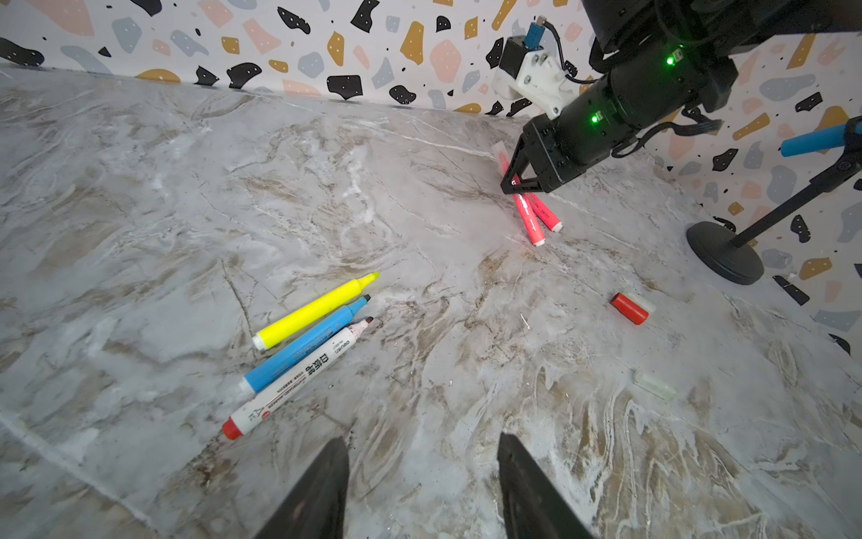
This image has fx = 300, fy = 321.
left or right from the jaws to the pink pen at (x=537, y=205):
right
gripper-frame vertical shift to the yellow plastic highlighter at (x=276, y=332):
down by 5.9 cm
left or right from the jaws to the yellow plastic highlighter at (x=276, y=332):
left
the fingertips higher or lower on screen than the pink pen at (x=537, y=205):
lower
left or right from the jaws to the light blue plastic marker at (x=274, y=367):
left
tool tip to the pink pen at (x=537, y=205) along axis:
36.4 cm
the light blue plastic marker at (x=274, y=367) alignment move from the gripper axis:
left by 11.6 cm / down by 7.2 cm
